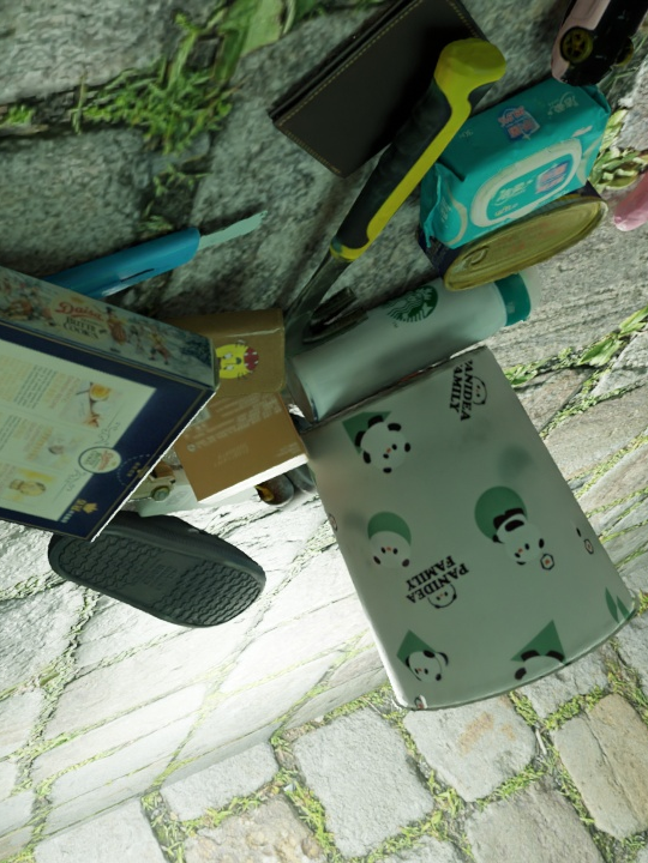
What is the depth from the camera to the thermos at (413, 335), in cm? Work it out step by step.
Opposite edges: (290, 392), (535, 271)
Actual size across the line of sight ≈ 22.9 cm
Size in pixels = √((535 − 290)² + (392 − 271)²) = 273 px
Focal length ≈ 1100 px
Distance from the camera = focal length × actual size ÷ size in pixels = 1100 × 22.9 ÷ 273 = 92.3 cm
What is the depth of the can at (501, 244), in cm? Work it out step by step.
Opposite edges: (428, 258), (606, 210)
Actual size across the line of sight ≈ 14.3 cm
Size in pixels = √((606 − 428)² + (258 − 210)²) = 184 px
Distance from the camera = focal length × actual size ÷ size in pixels = 1100 × 14.3 ÷ 184 = 85.5 cm
